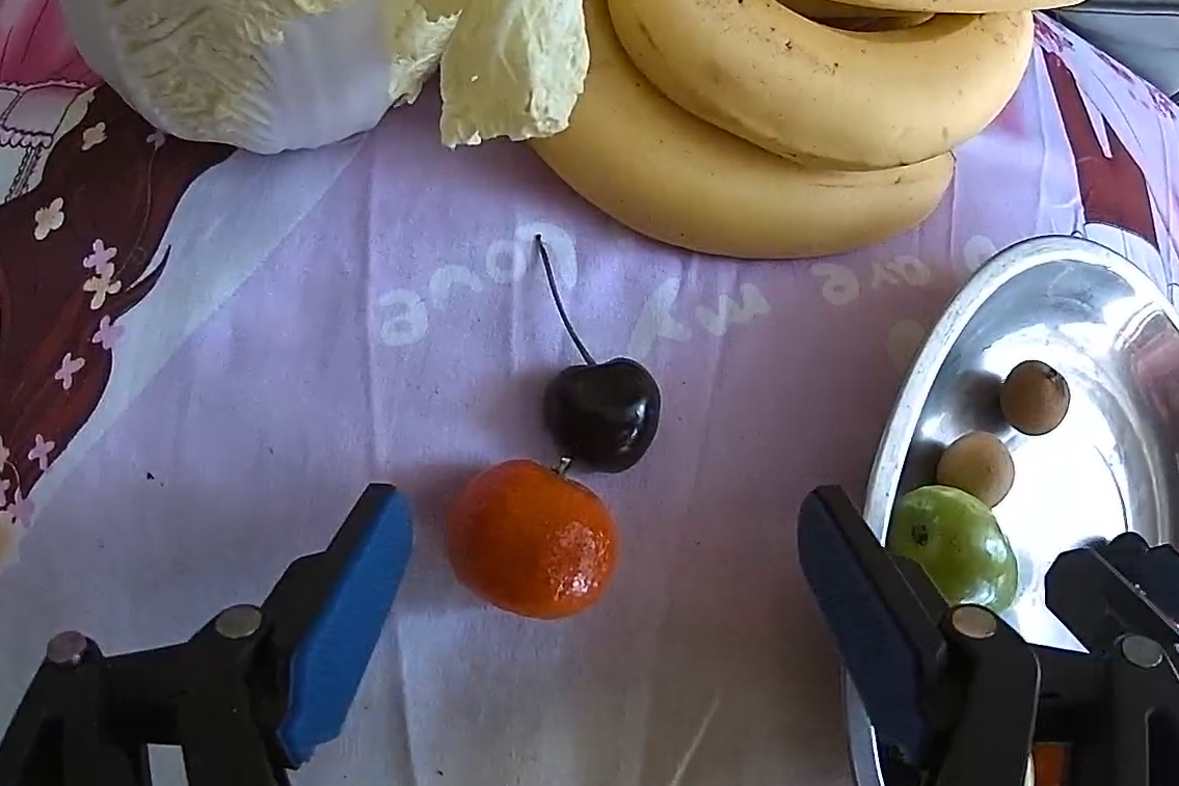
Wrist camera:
Need depth of the long stem from the camera. (in centimeters)
=> 17.0cm
What does the orange at (531, 540) measure across? (in centimeters)
=> 3.7cm
Who's farther from the camera here, the orange at (531, 540) or the metal bowl?
=> the metal bowl
